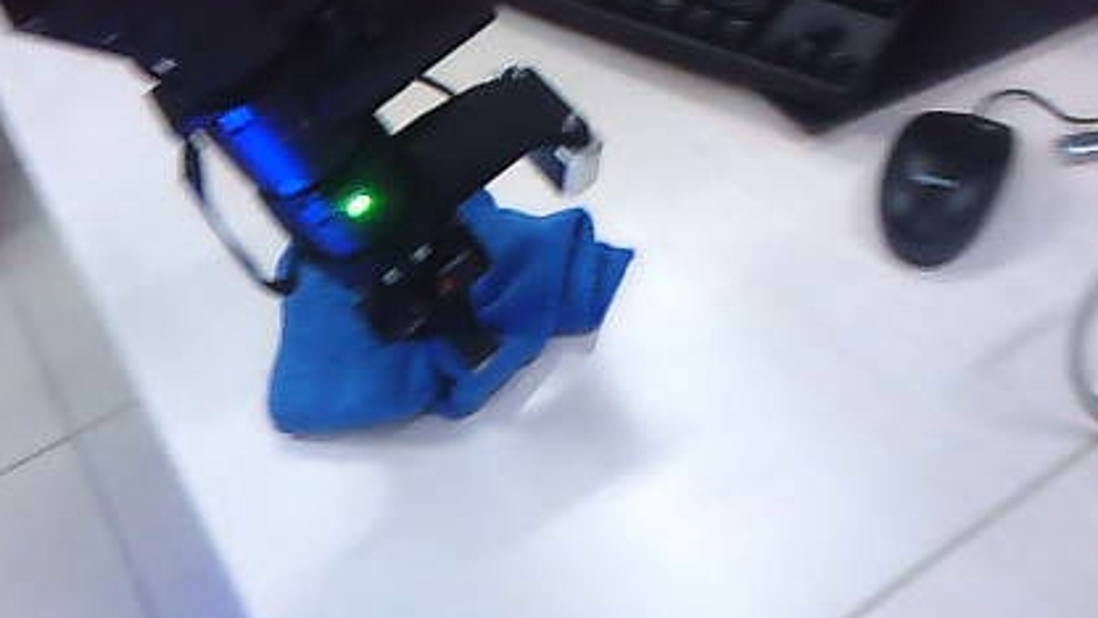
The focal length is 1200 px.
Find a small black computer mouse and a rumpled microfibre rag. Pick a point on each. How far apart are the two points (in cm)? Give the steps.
Small black computer mouse: at (943, 180), depth ≈ 59.9 cm
Rumpled microfibre rag: at (357, 371), depth ≈ 55.4 cm
Difference across the image ≈ 29.6 cm
Depth difference = 59.9 - 55.4 = 4.5 cm
Straight-line distance = √(difference across the image² + depth difference²) = √(29.6² + 4.5²) = 29.9 cm
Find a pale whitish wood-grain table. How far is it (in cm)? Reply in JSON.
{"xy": [838, 526], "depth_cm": 51.0}
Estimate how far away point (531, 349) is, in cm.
56.7
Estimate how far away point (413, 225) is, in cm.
47.0
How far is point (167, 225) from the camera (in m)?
0.682
